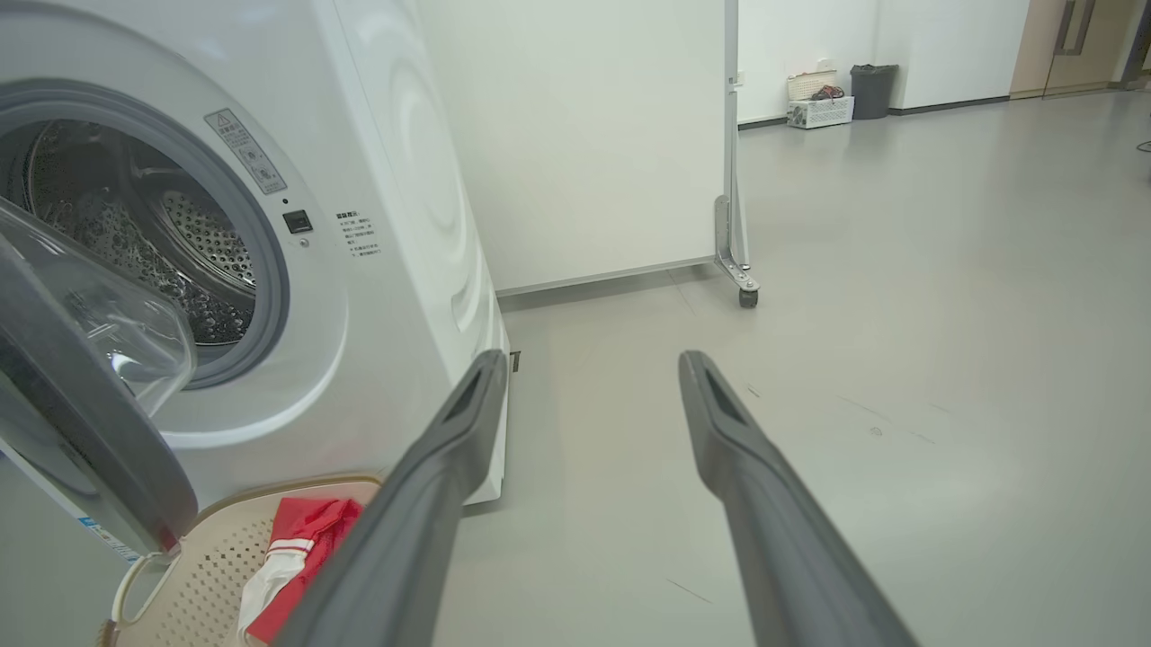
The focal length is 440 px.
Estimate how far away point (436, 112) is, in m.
0.77
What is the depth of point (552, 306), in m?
1.34
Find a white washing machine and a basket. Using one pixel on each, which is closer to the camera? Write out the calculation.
White washing machine: pixel (226, 140), depth ≈ 40.7 cm
Basket: pixel (805, 84), depth ≈ 312.0 cm
Depths: 40.7 < 312.0
Closer: white washing machine
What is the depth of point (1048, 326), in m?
0.81
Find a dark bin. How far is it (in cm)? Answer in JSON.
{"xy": [873, 79], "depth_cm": 288.3}
